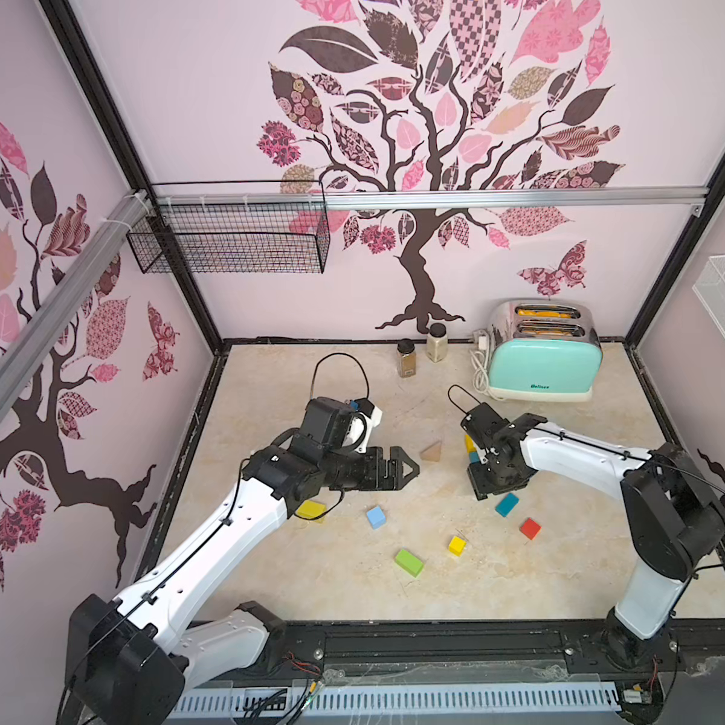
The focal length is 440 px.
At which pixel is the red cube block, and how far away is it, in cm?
(530, 527), 89.6 cm
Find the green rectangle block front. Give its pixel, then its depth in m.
(408, 560), 0.843 m
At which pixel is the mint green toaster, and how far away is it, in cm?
(541, 351), 99.4 cm
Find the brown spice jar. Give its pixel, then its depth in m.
(408, 360), 1.111 m
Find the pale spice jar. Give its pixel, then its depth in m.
(437, 339), 1.133 m
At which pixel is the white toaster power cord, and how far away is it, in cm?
(481, 339), 108.9 cm
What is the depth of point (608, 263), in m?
1.103
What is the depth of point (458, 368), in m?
1.182
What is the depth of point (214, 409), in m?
1.099
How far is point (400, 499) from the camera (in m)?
0.940
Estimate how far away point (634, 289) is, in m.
1.165
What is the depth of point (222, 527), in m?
0.475
